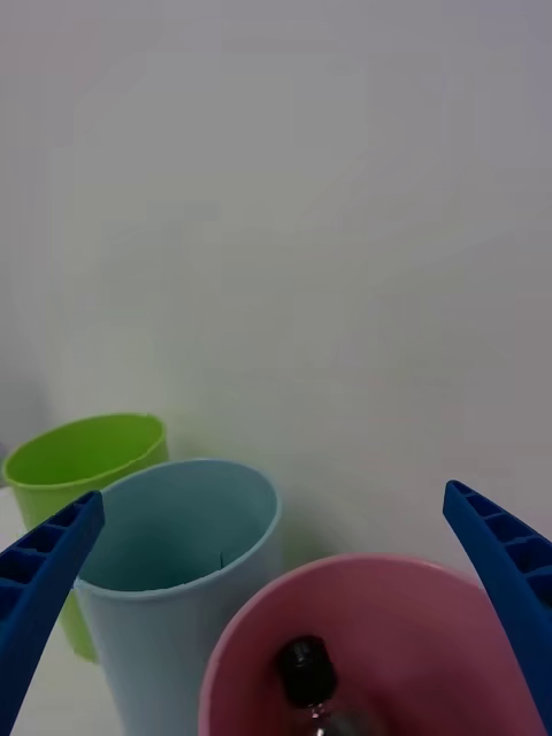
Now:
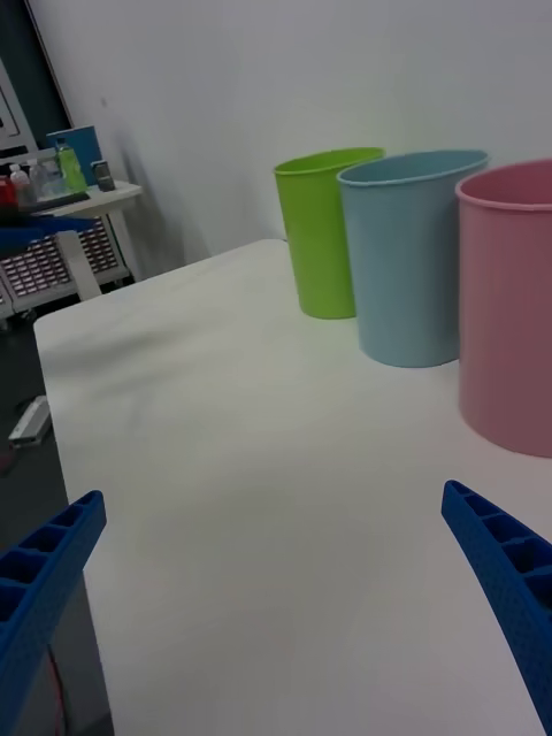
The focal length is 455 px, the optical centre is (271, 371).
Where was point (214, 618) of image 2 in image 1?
out of view
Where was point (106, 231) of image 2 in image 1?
out of view
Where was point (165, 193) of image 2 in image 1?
out of view
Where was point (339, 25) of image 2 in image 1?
[114, 274]
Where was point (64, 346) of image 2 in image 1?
out of view
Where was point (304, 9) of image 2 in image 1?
[78, 247]
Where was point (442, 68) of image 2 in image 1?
[225, 350]
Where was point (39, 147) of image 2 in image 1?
out of view
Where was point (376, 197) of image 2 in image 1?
[108, 608]
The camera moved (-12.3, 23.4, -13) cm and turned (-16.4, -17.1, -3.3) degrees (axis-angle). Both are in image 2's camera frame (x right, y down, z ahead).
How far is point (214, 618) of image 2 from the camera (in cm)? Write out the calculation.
Match in image 1: out of view, so can't triangulate
Estimated depth ≈ 32.7 cm
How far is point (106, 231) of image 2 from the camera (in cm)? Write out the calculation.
Match in image 1: out of view, so can't triangulate
Estimated depth ≈ 334.0 cm
